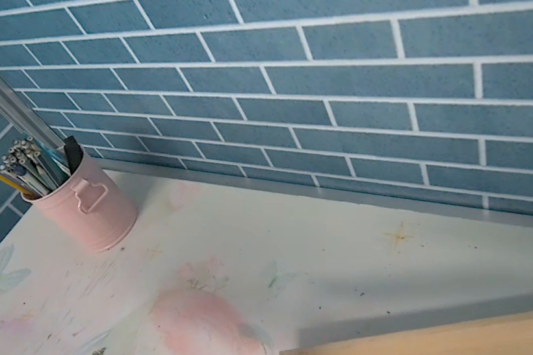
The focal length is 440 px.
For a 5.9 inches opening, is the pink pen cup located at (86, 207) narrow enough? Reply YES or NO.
YES
